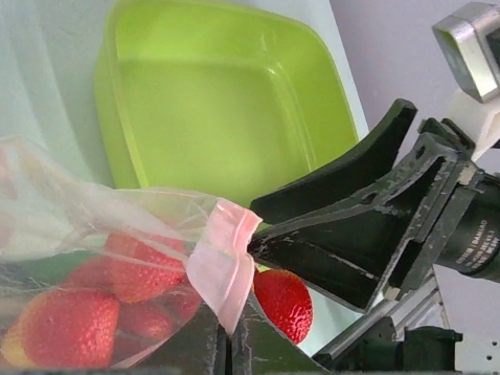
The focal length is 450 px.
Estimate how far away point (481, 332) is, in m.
0.839
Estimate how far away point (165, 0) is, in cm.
41.6
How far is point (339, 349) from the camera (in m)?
0.624
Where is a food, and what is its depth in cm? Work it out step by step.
Position in the image: (280, 289)
Edge pixels: (267, 270), (306, 335)
Size in the image = √((306 - 267)² + (335 - 270)²) = 76 px
Real size ≈ 3.8 cm
Depth = focal length · real size / size in the image = 450 · 3.8 / 76 = 22.5 cm
